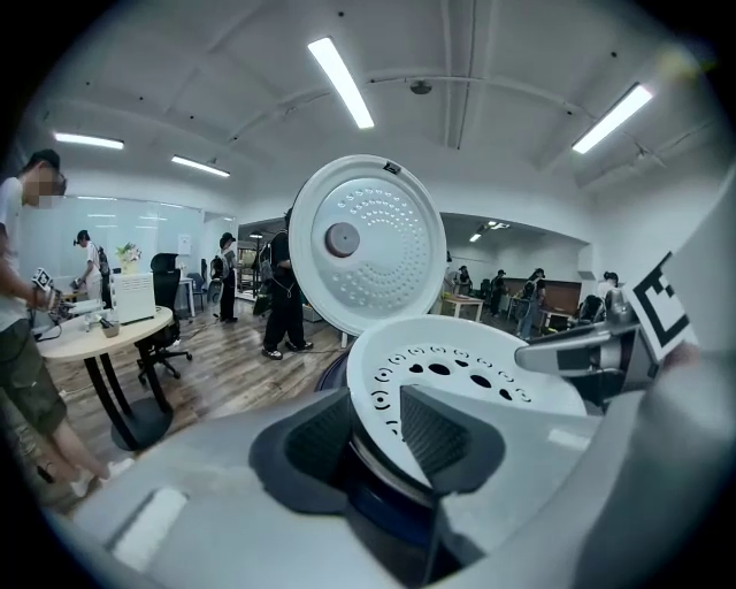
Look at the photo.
Input: camera to the point located at (x=460, y=368) distance pls
Output: 0.17 meters
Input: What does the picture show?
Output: A fisheye view from a gripper shows an open rice cooker with a white steamer-like plate with holes at its opening, in a bright room with wooden flooring and several people standing around.
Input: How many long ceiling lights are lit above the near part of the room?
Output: Four long lights.
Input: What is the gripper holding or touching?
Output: It seems to be holding the edge of a white plate with holes in it.
